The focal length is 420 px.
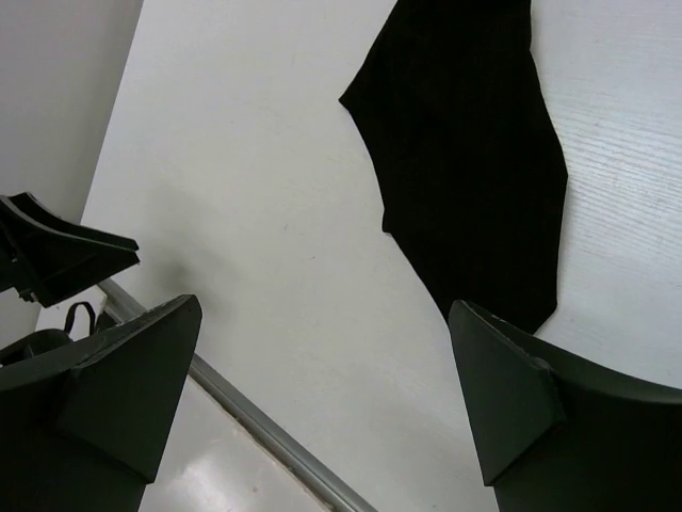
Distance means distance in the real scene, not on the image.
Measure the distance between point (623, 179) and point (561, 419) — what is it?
29.4cm

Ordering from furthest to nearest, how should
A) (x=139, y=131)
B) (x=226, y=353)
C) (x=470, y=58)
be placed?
(x=139, y=131)
(x=226, y=353)
(x=470, y=58)

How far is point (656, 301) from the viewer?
0.940ft

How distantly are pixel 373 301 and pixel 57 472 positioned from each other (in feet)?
1.121

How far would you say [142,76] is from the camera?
652 millimetres

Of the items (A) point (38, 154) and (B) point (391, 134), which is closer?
(B) point (391, 134)

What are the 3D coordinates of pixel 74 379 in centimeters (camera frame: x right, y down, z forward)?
(-5.2, 2.3, 8.1)

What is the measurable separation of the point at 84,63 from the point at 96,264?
481mm

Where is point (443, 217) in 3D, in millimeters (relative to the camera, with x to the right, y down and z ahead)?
(88, -39, 360)

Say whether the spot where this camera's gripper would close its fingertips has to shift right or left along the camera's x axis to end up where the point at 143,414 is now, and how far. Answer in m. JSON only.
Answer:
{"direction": "left", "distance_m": 0.046}

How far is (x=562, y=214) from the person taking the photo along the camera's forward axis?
317 millimetres

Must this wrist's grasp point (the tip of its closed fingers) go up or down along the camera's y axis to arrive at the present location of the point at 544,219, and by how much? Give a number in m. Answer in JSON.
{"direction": "up", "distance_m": 0.050}

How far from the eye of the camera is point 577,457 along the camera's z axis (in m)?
0.072

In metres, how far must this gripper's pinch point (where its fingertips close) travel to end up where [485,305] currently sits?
0.228

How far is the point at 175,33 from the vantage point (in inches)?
24.18

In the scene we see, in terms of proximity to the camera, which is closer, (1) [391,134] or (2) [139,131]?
(1) [391,134]

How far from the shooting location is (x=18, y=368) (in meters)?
0.084

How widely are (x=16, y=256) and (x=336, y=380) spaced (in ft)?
1.015

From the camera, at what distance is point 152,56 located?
2.100 feet

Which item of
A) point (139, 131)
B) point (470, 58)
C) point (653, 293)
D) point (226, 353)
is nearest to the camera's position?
point (653, 293)

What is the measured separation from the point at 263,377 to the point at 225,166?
0.268 m

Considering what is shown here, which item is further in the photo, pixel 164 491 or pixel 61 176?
pixel 61 176

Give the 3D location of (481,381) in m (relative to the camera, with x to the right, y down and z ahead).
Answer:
(0.040, 0.034, 0.120)

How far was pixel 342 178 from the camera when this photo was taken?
0.439m

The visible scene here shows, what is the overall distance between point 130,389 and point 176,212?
1.719 ft

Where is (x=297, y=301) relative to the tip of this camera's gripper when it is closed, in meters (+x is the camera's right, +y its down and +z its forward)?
(-0.041, 0.026, 0.310)

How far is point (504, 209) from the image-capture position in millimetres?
332
